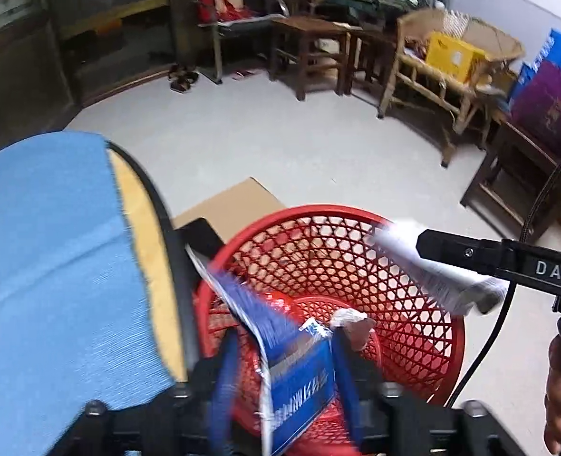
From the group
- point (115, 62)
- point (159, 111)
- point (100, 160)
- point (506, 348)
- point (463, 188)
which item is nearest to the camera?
point (100, 160)

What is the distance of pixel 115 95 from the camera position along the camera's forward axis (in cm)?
197.2

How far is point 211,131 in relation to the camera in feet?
4.79

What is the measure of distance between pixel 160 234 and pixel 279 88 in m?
1.88

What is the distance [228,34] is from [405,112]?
125.5 cm

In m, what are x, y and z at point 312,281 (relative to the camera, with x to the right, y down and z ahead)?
(0.042, 0.069, 0.372)

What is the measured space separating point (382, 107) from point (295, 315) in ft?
5.25

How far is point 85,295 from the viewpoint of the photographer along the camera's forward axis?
7.12 inches

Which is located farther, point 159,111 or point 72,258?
point 159,111

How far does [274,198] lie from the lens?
1.627ft

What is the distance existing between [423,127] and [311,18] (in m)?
1.07

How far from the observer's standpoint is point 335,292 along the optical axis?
14.96 inches

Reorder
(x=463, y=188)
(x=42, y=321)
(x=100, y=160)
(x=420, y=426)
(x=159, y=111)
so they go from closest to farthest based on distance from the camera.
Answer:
(x=420, y=426) → (x=42, y=321) → (x=100, y=160) → (x=463, y=188) → (x=159, y=111)

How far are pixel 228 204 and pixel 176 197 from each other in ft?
2.46

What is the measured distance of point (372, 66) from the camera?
5.777ft

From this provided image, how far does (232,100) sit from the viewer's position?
5.620 ft

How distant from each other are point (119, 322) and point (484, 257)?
228 millimetres

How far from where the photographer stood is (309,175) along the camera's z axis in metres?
1.23

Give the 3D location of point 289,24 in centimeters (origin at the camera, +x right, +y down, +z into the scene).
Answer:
(5.0, -123.9, 145.0)

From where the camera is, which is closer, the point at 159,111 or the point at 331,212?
the point at 331,212

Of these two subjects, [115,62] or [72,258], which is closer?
[72,258]

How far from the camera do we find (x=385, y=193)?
1.17 m

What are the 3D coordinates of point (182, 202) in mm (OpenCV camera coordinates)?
(-390, -108, 1125)
